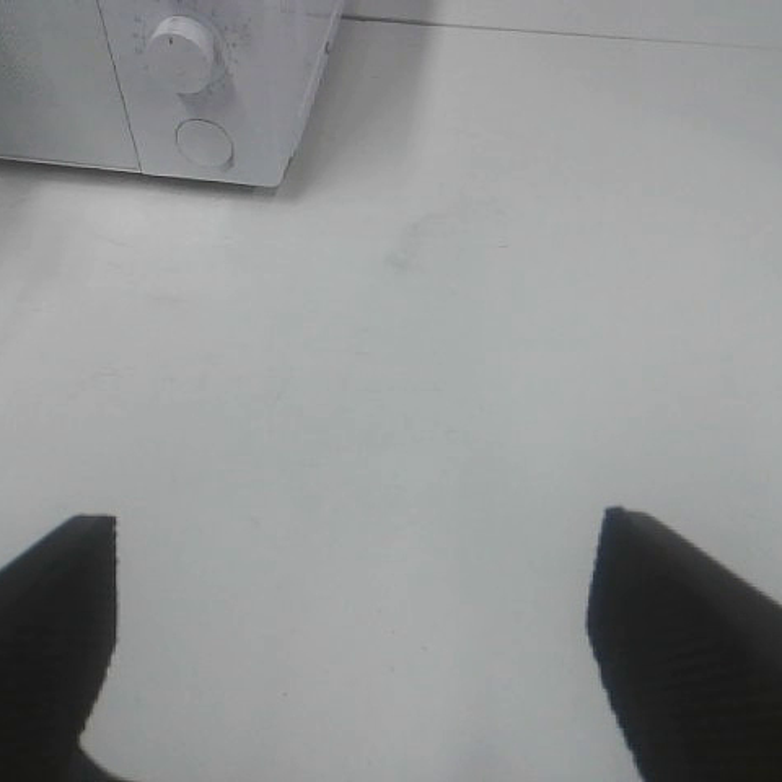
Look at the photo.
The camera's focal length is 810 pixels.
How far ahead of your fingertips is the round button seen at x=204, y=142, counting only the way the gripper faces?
Looks like 16.4 inches.
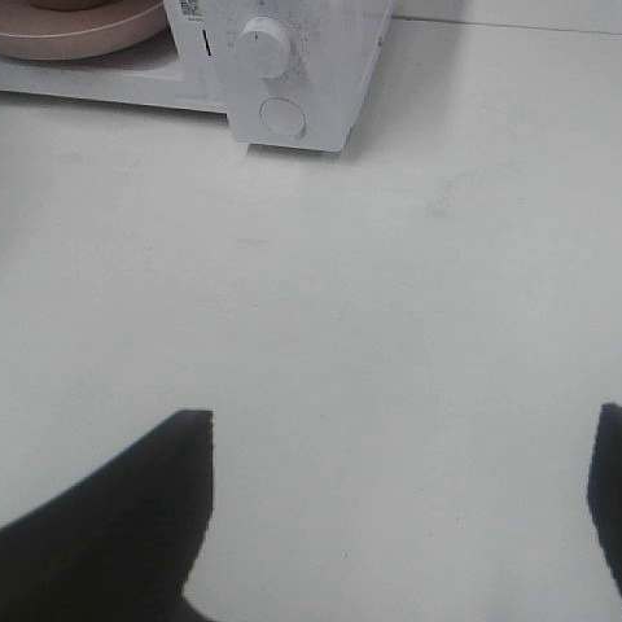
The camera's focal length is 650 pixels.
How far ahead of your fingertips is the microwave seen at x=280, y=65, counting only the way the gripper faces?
Looks like 14.7 inches.
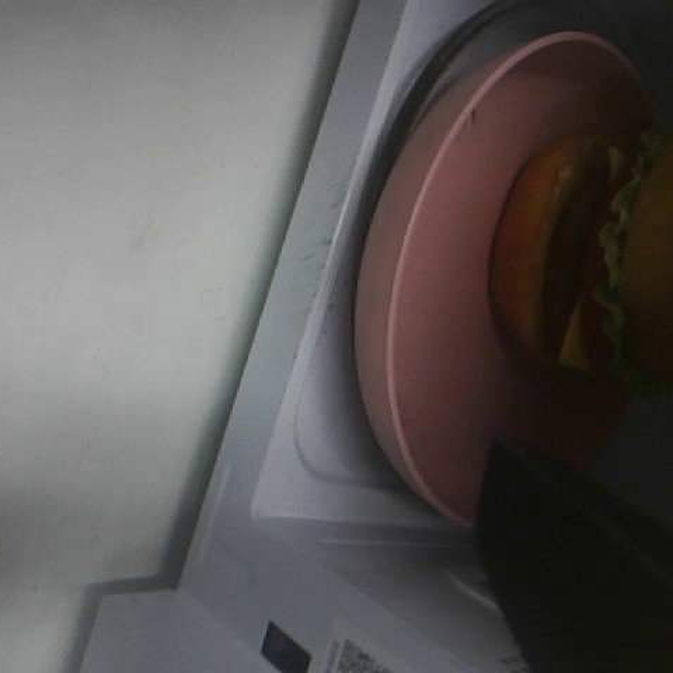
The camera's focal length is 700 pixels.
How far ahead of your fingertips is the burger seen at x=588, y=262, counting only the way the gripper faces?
Looks like 7.3 inches.
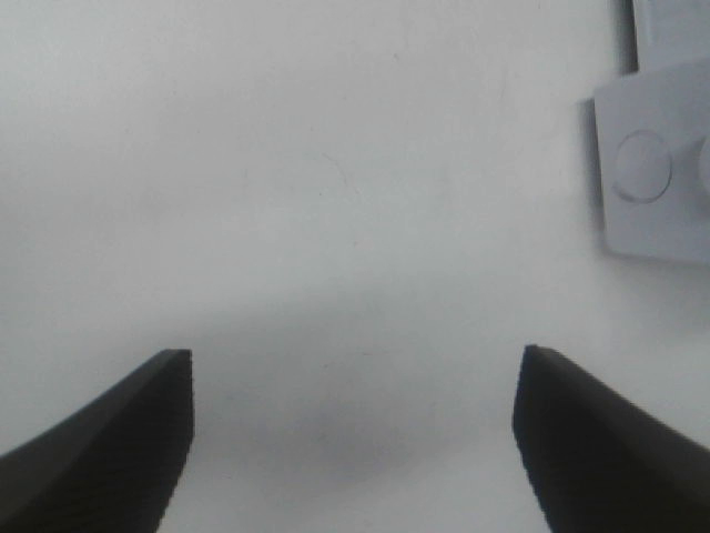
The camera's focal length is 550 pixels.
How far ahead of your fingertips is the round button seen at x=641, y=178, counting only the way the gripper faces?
Looks like 7.2 inches.
